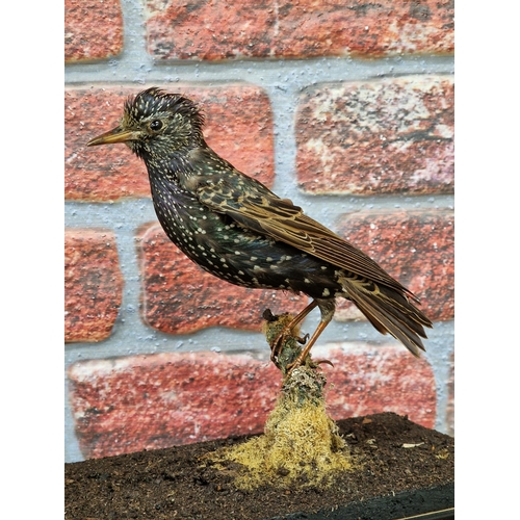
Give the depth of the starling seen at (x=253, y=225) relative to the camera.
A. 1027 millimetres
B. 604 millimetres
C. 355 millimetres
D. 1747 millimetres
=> B
